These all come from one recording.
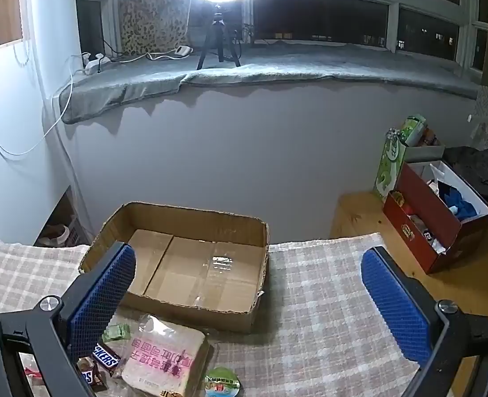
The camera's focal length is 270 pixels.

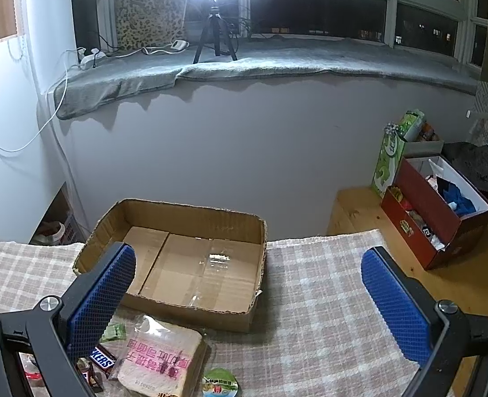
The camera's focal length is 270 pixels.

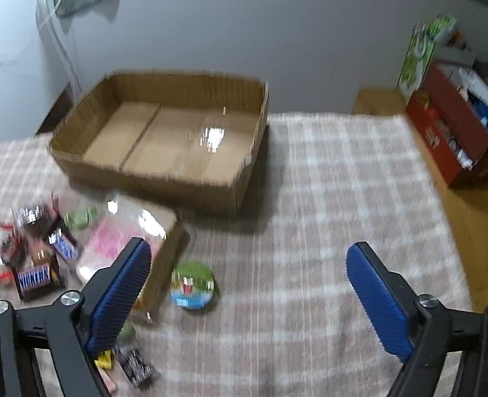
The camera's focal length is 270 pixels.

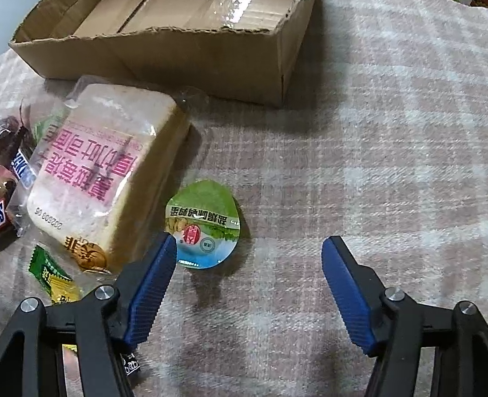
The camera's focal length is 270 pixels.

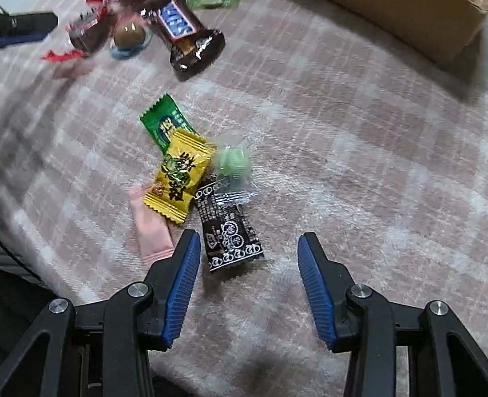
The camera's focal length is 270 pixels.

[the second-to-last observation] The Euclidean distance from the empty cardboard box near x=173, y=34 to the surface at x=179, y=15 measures 11.7 cm.
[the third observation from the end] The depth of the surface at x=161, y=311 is 23.5 cm.
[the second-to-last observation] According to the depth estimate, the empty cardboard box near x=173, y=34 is 10.9 cm from the camera.
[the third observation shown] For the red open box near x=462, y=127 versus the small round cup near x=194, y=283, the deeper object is the red open box.
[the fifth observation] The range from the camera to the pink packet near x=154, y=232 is 14.7 cm.
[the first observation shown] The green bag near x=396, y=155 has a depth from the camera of 78.2 cm.
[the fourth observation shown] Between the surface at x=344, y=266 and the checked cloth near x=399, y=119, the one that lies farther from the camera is the checked cloth near x=399, y=119.
